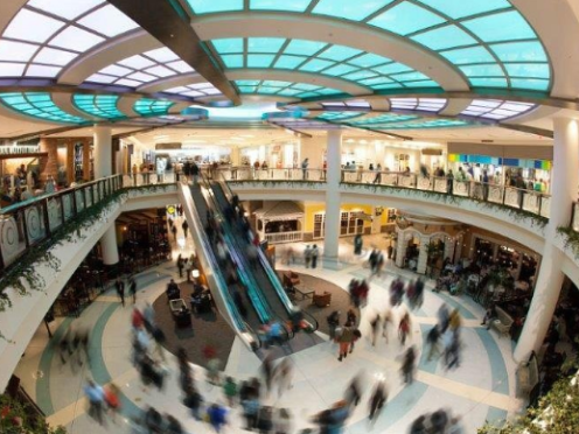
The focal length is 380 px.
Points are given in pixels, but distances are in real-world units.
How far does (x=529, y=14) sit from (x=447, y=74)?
373 cm

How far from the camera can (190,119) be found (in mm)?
20844

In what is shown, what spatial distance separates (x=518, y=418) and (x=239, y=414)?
658 cm

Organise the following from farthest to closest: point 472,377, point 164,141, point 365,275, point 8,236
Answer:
point 164,141, point 365,275, point 472,377, point 8,236

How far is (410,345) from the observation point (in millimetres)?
12730

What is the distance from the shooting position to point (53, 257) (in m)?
6.65

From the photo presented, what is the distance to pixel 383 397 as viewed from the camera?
9595 millimetres

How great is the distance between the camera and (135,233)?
78.4 ft

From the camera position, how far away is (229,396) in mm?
9661

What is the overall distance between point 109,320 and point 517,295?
16612mm

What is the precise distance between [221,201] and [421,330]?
1042cm

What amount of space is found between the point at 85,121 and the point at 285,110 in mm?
9903

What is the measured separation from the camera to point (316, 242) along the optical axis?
26776 millimetres

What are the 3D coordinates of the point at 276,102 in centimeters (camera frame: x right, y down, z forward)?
(-59, -502, 1638)

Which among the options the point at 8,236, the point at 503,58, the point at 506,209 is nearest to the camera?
the point at 8,236

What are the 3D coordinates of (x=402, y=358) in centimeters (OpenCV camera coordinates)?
(356, 449, 1186)

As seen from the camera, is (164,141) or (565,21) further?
(164,141)

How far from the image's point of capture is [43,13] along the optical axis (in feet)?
17.6

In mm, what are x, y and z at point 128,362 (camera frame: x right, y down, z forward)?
(-4904, 4439, 11484)

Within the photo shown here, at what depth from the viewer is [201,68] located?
8.53 m

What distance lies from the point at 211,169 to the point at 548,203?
1536 cm

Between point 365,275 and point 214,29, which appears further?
point 365,275

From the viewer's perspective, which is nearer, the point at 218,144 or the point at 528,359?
the point at 528,359
